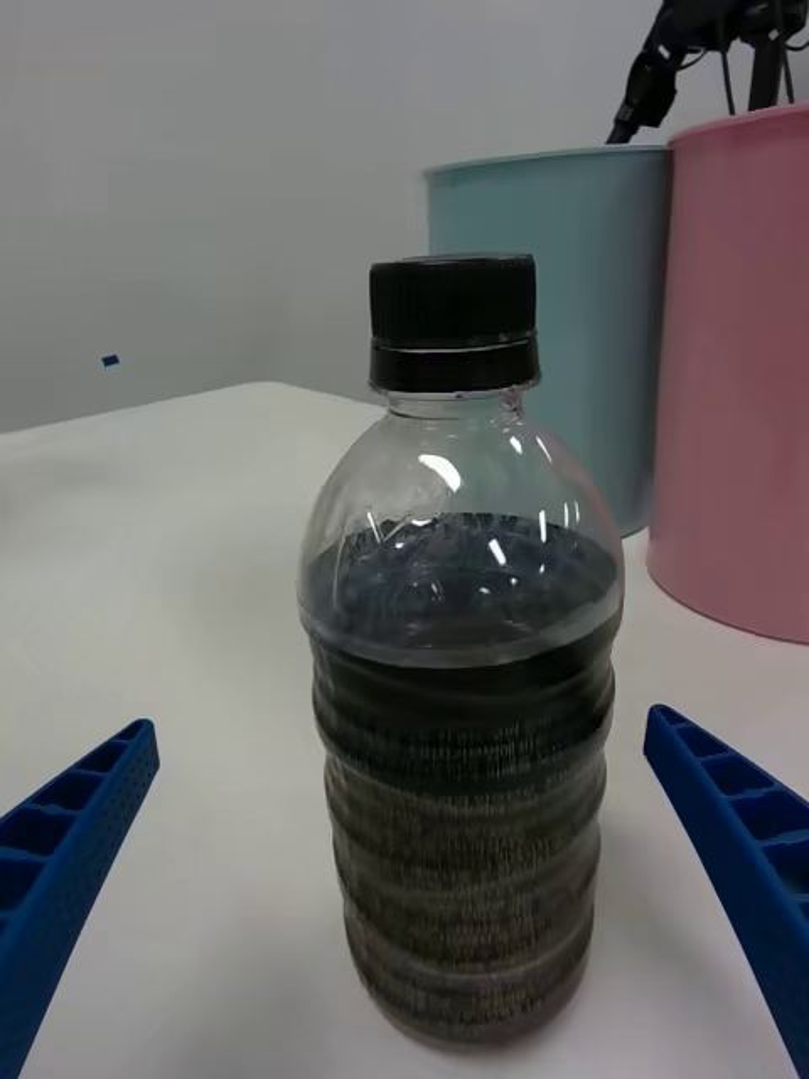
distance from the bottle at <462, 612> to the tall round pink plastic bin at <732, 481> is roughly 10 inches
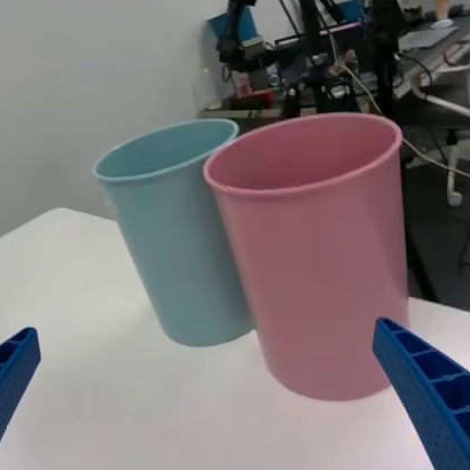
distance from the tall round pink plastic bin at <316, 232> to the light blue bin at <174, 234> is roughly 7 inches
